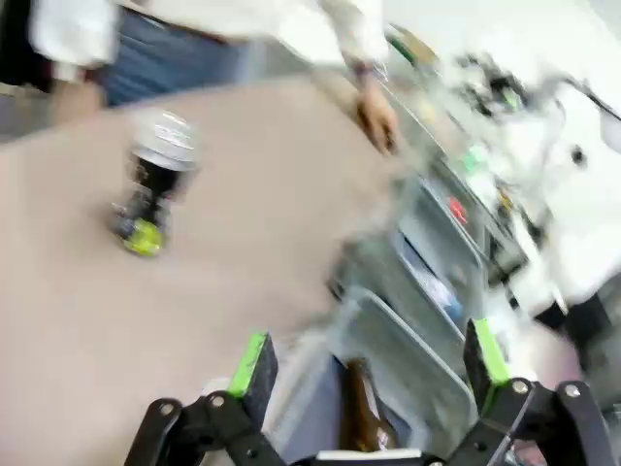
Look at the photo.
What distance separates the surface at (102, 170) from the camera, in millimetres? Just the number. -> 333
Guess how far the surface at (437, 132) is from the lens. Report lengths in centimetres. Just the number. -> 172.2
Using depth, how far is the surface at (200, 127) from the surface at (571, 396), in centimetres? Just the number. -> 50.4
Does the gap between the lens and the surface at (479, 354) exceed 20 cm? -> No
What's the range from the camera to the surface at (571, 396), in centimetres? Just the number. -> 7.4
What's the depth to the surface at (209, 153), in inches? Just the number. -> 17.9
